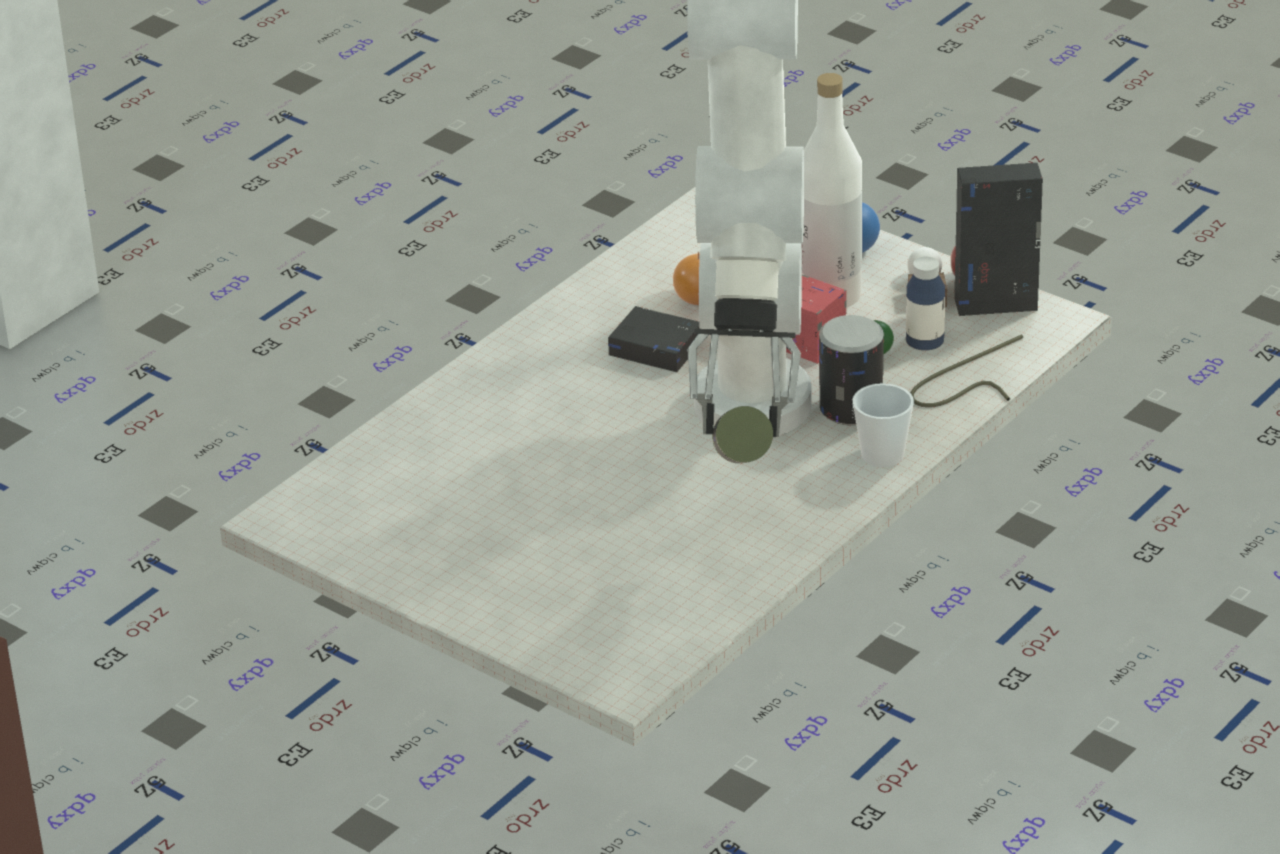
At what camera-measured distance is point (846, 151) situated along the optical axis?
13.964 ft

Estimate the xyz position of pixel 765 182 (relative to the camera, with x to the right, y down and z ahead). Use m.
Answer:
(0.134, -0.260, 3.825)

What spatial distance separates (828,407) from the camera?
416.3 centimetres

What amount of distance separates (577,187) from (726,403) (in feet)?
6.20

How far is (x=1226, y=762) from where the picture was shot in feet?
15.63

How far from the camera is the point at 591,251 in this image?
19.134 feet

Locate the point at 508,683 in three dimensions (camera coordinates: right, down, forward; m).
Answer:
(-0.141, 0.275, 3.849)

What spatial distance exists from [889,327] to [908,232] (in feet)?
5.25

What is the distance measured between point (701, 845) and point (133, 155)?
2.01 m

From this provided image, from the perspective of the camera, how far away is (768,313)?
3.85 m

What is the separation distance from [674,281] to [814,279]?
0.598ft

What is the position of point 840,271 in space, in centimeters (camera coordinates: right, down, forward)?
(24.2, -18.8, 433.4)

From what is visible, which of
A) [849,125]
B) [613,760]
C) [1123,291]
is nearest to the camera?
[613,760]

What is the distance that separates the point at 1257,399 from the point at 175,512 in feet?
5.36

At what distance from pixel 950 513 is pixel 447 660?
78.3cm

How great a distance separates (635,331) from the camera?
14.081 ft

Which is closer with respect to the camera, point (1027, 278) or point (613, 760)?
point (1027, 278)

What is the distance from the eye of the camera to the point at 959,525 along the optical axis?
5.21 meters

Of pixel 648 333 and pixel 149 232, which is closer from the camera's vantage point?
pixel 648 333

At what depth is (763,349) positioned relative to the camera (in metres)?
4.11

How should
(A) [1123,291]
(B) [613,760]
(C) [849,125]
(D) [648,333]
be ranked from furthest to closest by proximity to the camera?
1. (C) [849,125]
2. (A) [1123,291]
3. (B) [613,760]
4. (D) [648,333]

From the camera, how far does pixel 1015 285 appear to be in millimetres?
4324
